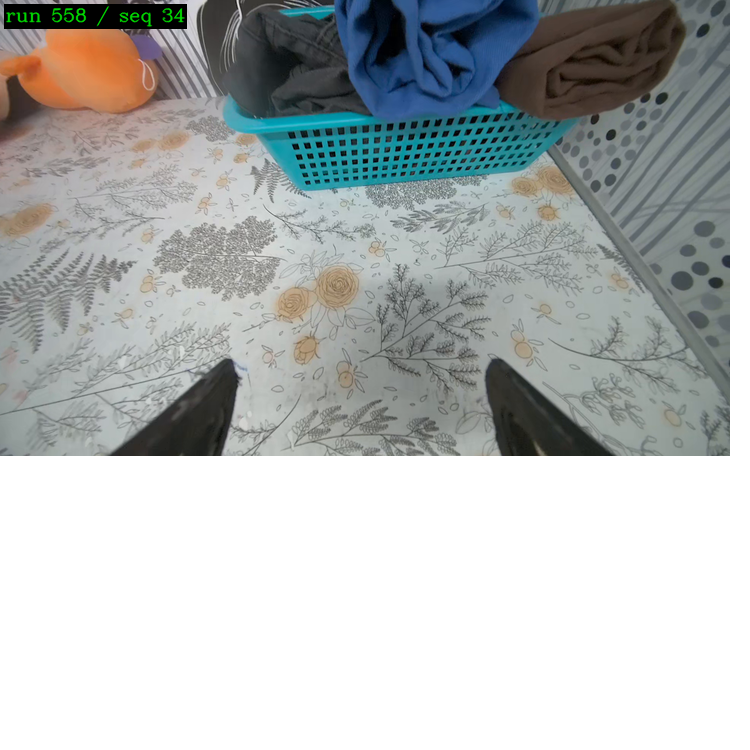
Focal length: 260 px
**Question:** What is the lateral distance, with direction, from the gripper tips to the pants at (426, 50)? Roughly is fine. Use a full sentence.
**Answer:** Relative to the jaws, the side-to-side position of the pants at (426, 50) is 4 centimeters right.

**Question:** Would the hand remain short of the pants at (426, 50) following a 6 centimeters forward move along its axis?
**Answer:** yep

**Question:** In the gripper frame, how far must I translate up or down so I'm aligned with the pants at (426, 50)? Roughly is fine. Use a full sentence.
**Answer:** In the tool frame, the up-or-down offset from the tool line to the pants at (426, 50) is 11 centimeters up.

